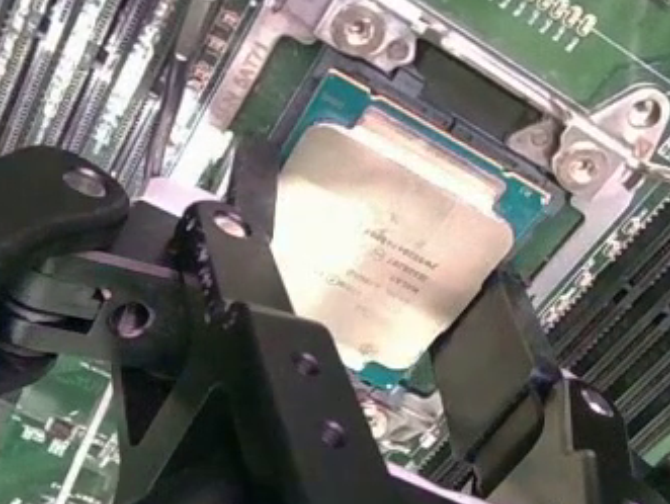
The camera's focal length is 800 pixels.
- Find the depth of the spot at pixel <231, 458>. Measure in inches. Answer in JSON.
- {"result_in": 3.1}
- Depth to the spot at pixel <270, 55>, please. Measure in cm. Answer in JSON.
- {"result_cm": 13.9}
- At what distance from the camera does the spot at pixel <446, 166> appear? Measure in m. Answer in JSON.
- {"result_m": 0.141}
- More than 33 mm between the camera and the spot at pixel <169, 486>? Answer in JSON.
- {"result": true}
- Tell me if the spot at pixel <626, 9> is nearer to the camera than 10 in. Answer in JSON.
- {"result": true}
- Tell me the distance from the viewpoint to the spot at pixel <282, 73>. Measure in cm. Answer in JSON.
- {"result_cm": 14.1}
